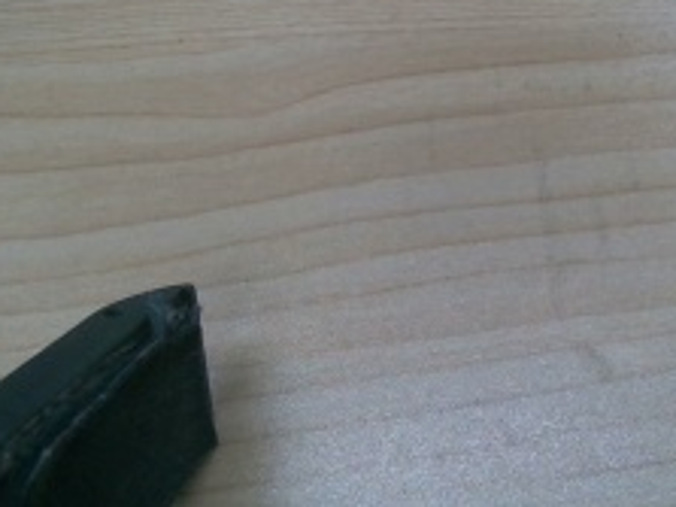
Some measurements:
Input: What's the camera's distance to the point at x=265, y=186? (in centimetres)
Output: approximately 13.3 centimeters
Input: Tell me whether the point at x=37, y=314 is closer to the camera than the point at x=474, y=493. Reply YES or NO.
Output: NO
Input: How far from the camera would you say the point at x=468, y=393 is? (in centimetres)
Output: approximately 10.8 centimeters
